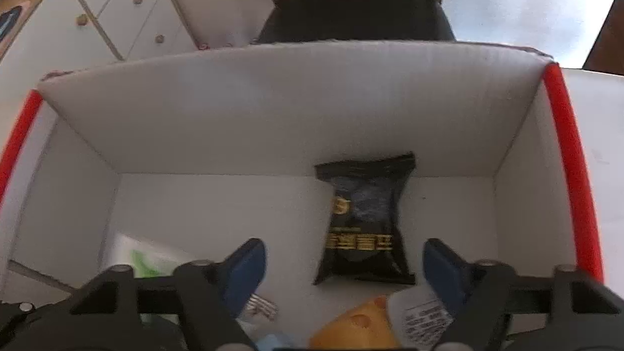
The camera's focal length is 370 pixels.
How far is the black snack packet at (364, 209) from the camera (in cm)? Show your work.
Physical size ≈ 6.1 cm
Opposite edges: (364, 159), (364, 281)
Size in the image = 281 − 159 = 122 px
Depth = focal length × physical size / size in the image = 370 × 6.1 / 122 = 18.5 cm
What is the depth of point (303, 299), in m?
0.183
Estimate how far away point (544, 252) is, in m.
0.123
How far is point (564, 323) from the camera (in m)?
0.059
